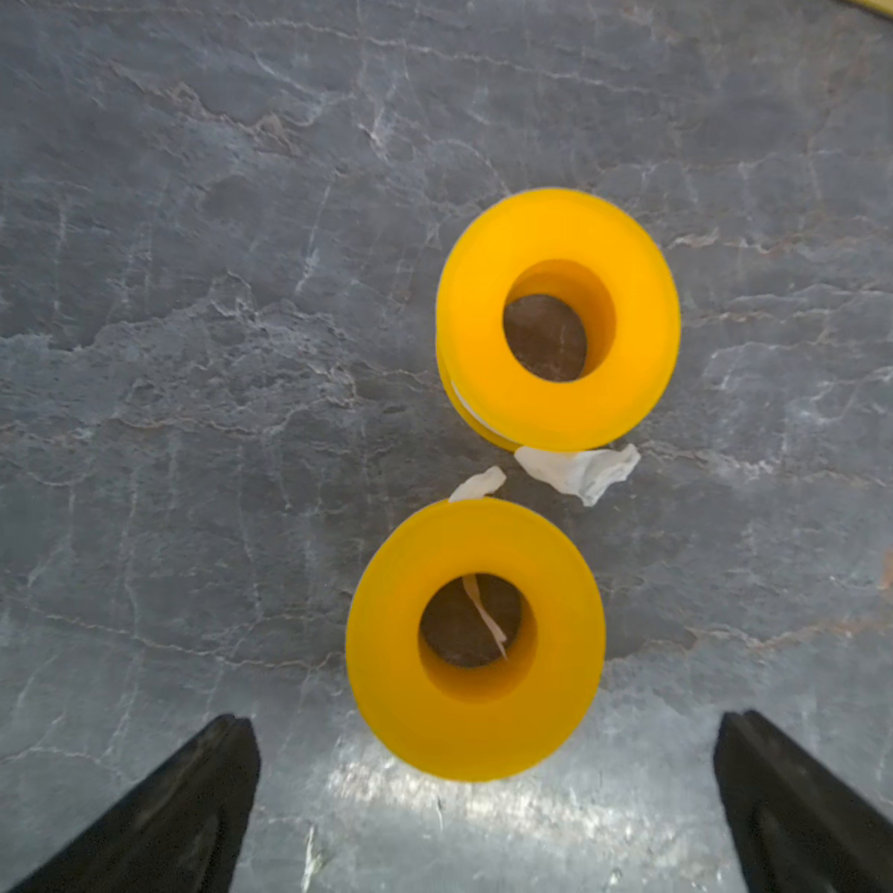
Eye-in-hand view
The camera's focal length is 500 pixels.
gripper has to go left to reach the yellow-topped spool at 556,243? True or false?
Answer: false
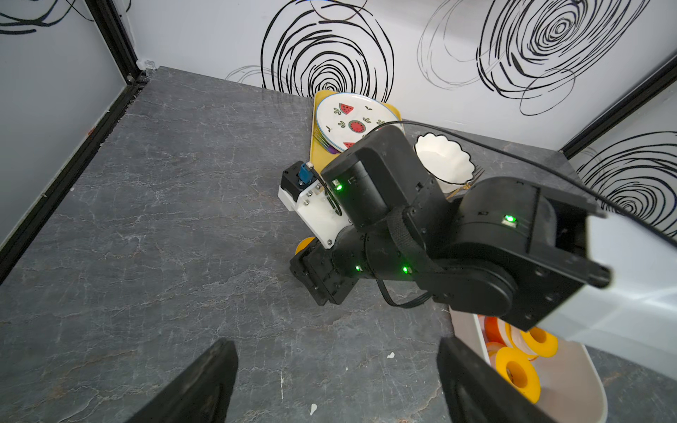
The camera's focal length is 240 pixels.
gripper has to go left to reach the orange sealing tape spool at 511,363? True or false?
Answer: false
